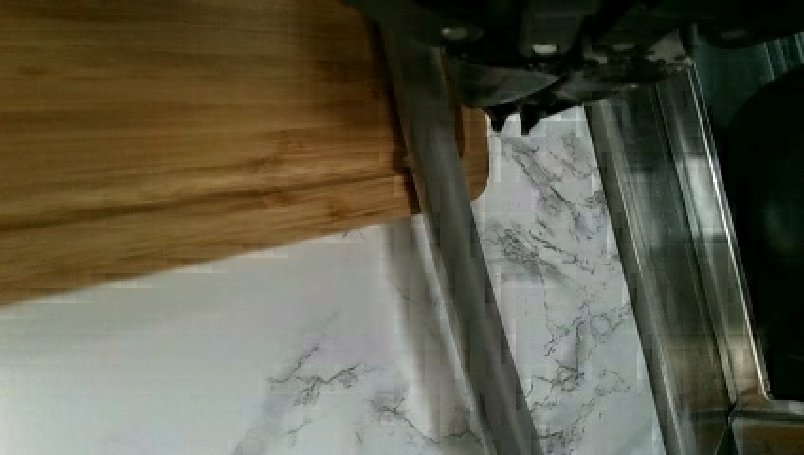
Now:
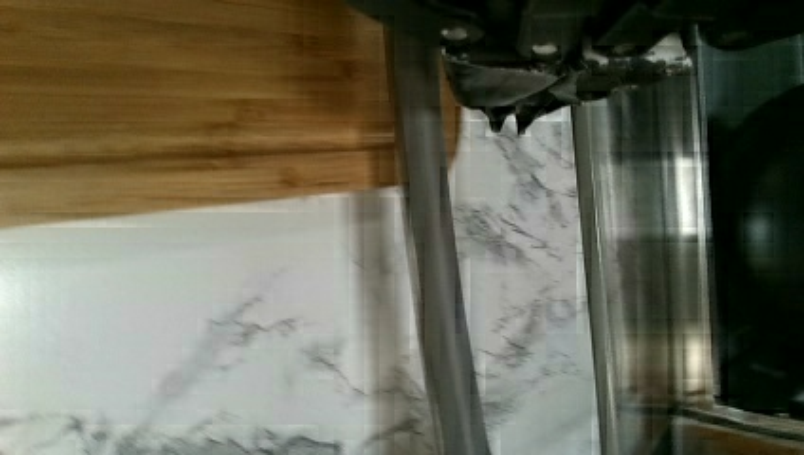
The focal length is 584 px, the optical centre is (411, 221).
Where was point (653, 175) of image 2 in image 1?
[668, 177]
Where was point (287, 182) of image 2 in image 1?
[335, 215]
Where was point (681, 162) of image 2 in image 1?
[693, 162]
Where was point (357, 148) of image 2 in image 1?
[395, 173]
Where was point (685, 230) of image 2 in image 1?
[708, 230]
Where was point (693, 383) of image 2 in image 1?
[743, 383]
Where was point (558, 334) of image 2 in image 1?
[603, 351]
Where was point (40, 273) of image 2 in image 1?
[84, 348]
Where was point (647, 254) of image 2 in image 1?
[675, 256]
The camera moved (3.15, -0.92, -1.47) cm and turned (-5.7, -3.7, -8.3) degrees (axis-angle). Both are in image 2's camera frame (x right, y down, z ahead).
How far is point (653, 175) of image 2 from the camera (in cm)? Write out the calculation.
In image 1: (668, 177)
Lens distortion: small
With the camera's turn undone = (668, 177) rotated by (5.7, 3.7, 8.3) degrees = (725, 158)
Disparity in x = 725 - 653 = 72 px
Pixels from centre = 725 - 411 = 314 px
Depth = (focal length * move right - pixels from centre * move ahead) / disparity = (584 * 3.15 - 314 * (-1.47)) / 72 = (1839.6 - (-461.58)) / 72 = 2301.18 / 72 = 32.0 cm
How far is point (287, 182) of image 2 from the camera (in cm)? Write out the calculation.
In image 1: (335, 215)
Lens distortion: small
With the camera's turn undone = (335, 215) rotated by (5.7, 3.7, 8.3) degrees = (378, 149)
Disparity in x = 378 - 287 = 91 px
Pixels from centre = 378 - 411 = -33 px
Depth = (focal length * move right - pixels from centre * move ahead) / disparity = (584 * 3.15 - (-33) * (-1.47)) / 91 = (1839.6 - 48.51) / 91 = 1791.09 / 91 = 19.7 cm
